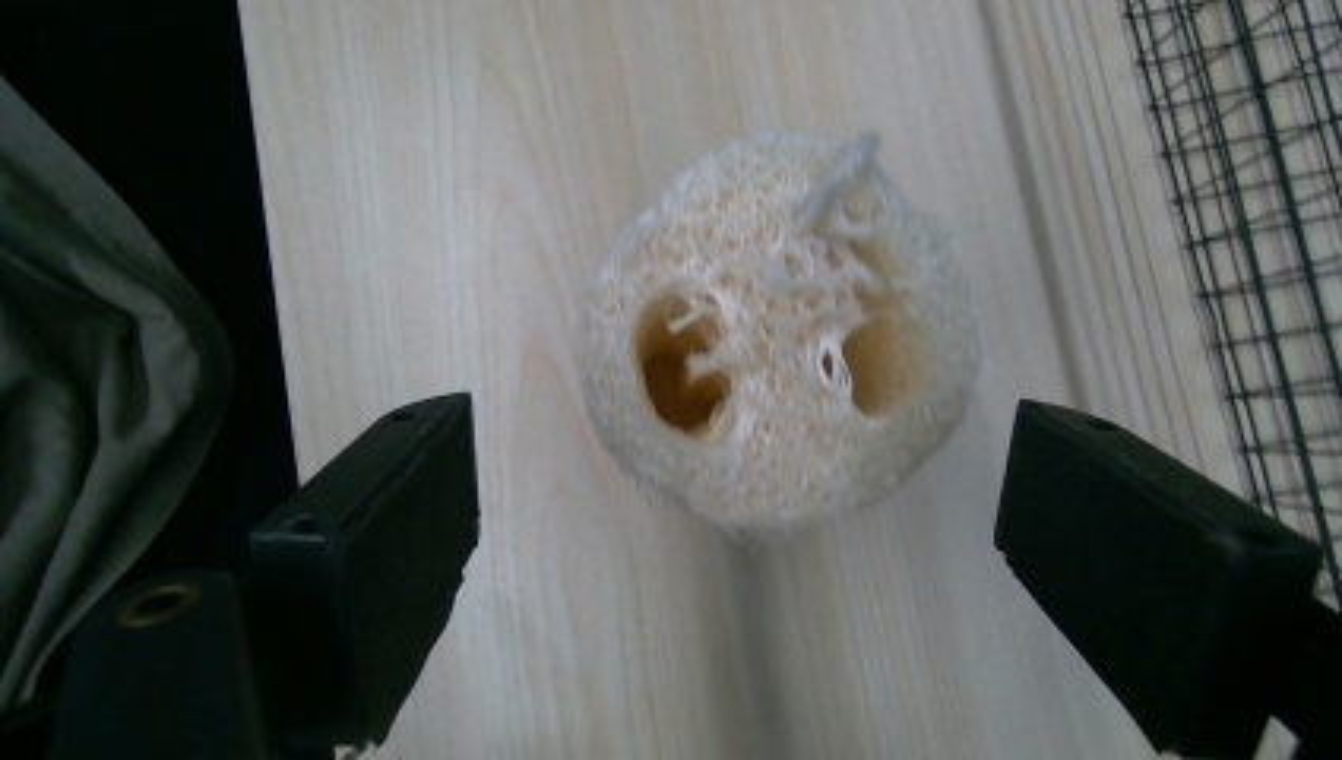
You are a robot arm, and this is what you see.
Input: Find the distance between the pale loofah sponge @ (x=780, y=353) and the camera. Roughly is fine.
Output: 10 cm
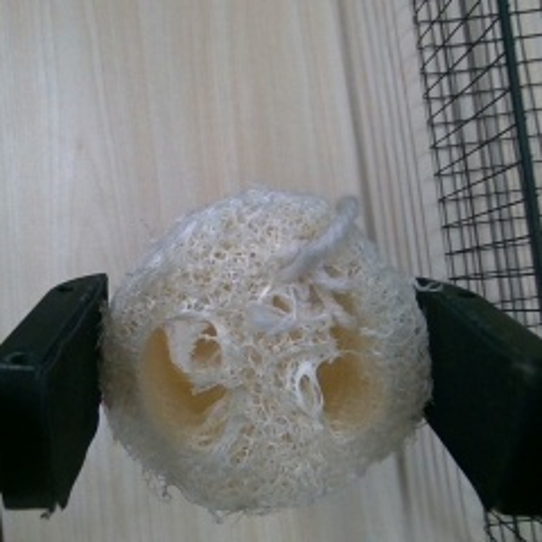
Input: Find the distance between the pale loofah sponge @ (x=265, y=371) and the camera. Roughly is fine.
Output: 7 cm
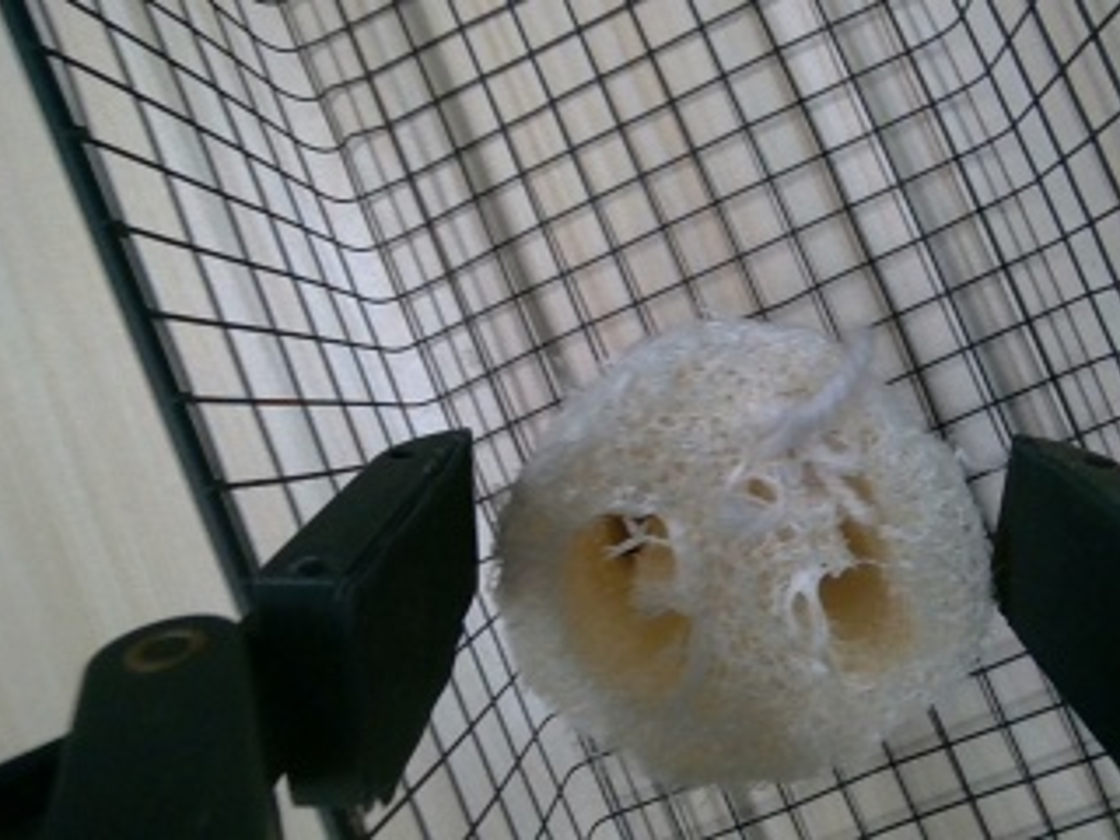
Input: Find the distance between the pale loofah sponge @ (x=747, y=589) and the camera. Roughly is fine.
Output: 8 cm
